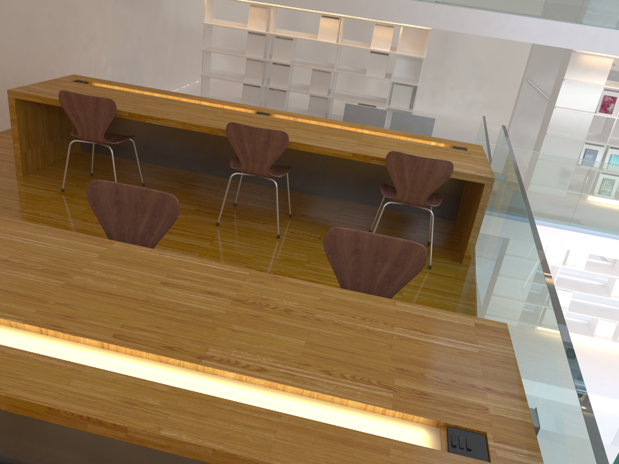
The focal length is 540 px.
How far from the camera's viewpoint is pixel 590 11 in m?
5.10

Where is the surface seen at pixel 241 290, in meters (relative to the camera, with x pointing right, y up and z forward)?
(-0.22, -0.19, 1.70)

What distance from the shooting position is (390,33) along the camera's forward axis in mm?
6596

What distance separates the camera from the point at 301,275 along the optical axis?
305 centimetres

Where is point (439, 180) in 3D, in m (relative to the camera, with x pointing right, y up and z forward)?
(0.75, 0.30, 3.10)

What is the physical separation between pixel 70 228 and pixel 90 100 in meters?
0.81

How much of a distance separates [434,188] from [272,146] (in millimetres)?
990

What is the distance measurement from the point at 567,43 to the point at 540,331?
177 inches

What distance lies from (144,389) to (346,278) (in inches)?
38.7

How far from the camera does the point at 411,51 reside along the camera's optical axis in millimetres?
6849

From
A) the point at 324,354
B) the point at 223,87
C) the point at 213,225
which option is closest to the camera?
the point at 324,354

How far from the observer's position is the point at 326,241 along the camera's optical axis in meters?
2.03

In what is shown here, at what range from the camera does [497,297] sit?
7.88 feet

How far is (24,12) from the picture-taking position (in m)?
5.54

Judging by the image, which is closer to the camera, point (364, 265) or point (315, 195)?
point (364, 265)

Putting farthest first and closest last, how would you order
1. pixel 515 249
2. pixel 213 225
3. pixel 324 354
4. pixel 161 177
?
pixel 161 177 > pixel 213 225 > pixel 515 249 > pixel 324 354

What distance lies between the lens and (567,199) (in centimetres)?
587

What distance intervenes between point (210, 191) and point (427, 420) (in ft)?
9.83

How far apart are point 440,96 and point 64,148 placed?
8150mm

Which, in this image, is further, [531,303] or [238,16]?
[238,16]

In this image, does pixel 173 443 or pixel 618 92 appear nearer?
pixel 173 443

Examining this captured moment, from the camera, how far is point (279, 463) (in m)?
1.12

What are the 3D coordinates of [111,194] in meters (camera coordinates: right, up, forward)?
(-0.79, 0.15, 2.14)
